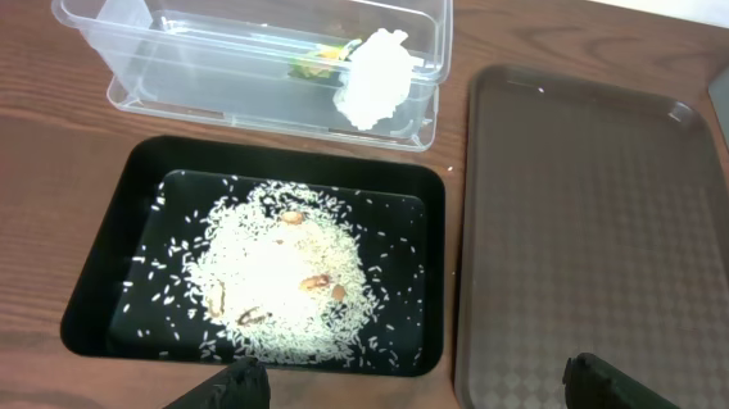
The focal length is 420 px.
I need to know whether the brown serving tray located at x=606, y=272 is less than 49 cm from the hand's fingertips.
Yes
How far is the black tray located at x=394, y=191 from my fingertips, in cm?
32.4 cm
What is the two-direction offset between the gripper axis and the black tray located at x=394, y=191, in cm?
Left: 1.9 cm / down: 7.5 cm
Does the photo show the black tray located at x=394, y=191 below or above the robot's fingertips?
Above
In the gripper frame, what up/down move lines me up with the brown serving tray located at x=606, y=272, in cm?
Down: 14.6 cm
